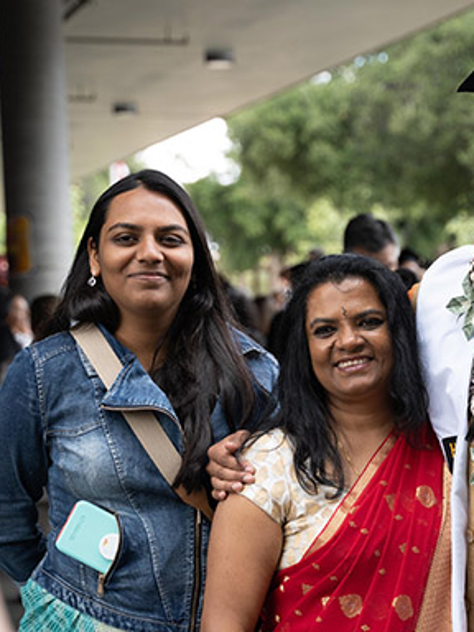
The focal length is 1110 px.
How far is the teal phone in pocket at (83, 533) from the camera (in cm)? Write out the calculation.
Edge pixels: (62, 526), (117, 556)
True size ≈ 14.7 cm
Size in pixels = sqrt((117 - 62)^2 + (556 - 526)^2) = 63 px
Distance from the camera = focal length * true size / size in pixels = 1110 * 14.7 / 63 = 259.0 cm
